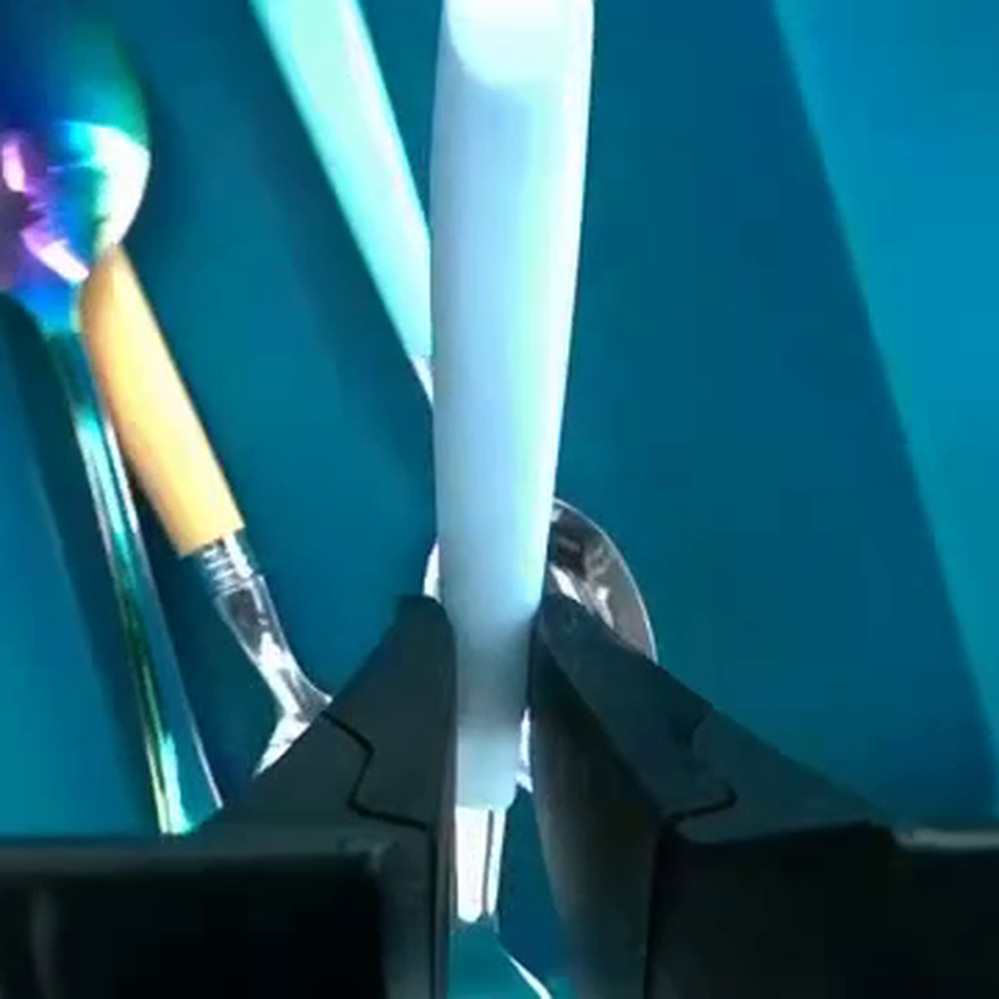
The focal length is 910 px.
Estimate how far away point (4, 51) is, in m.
0.164
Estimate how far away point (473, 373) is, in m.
0.091
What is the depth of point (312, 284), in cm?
17.4
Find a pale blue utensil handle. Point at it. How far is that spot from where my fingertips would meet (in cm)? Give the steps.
Where the fingertips would meet: at (508, 649), depth ≈ 10.9 cm
Pale blue utensil handle: at (514, 45), depth ≈ 7.9 cm
Ahead = object depth - fingertip depth = 7.9 - 10.9 = -3.0 cm
Right of the fingertips ≈ -0.2 cm
Down from the fingertips ≈ -5.8 cm
Distance = √(ahead² + right² + down²) = √((-3.0)² + (-0.2)² + (-5.8)²) = 6.5 cm
